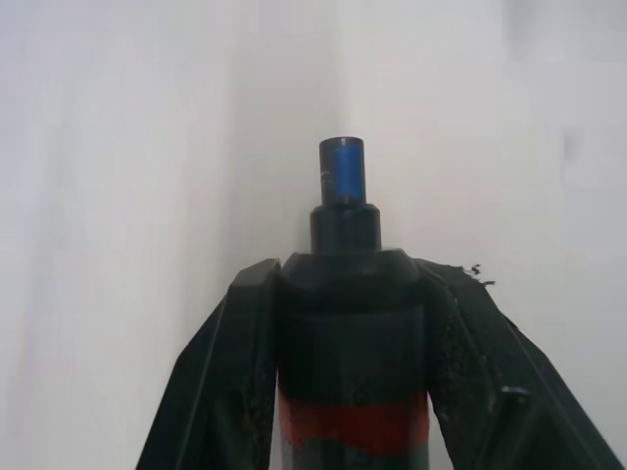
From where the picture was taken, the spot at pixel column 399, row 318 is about 7.6 centimeters away.
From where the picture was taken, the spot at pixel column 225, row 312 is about 7.1 centimeters away.
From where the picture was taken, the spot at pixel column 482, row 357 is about 6.1 centimeters away.
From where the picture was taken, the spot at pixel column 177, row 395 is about 6.2 centimeters away.
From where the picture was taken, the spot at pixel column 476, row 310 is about 6.8 centimeters away.
